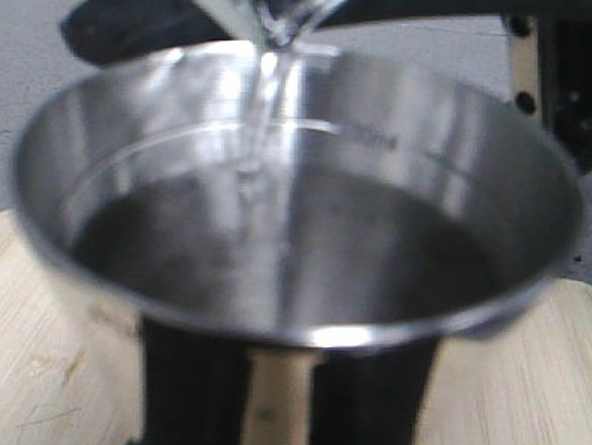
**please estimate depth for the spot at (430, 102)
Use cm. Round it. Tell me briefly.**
Looking through the camera, the spot at (430, 102) is about 8 centimeters away.

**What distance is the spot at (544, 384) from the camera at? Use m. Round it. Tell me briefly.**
Measured from the camera, the spot at (544, 384) is 0.28 meters away.

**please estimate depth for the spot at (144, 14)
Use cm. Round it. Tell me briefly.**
The spot at (144, 14) appears at a camera distance of 8 centimeters.

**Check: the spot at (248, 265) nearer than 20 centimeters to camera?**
Yes

